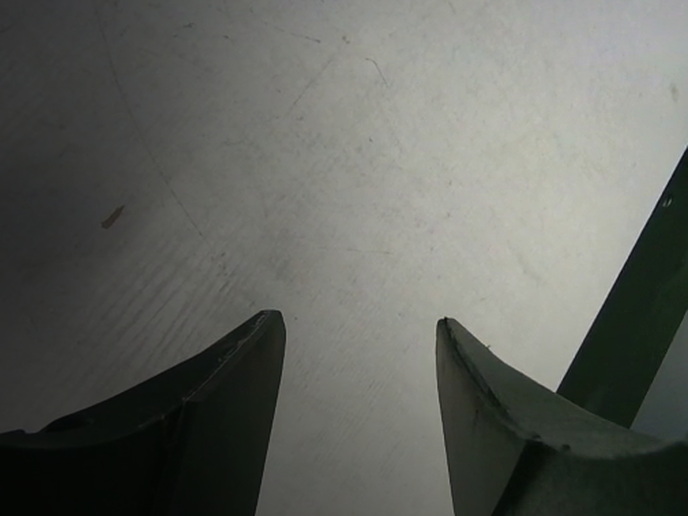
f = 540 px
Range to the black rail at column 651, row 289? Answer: Roughly 489 millimetres.
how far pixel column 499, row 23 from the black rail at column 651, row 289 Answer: Close to 303 millimetres.
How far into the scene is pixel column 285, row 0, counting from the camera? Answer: Roughly 262 millimetres from the viewpoint.
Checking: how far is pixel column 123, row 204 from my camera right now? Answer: Roughly 236 millimetres.
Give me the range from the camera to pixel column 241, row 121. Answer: It's about 259 millimetres away.
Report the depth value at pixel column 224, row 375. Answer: 100 millimetres, roughly.
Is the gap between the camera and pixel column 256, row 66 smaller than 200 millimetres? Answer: no
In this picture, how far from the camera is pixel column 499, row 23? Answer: Around 338 millimetres.
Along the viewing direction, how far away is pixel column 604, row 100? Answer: That's 409 millimetres.
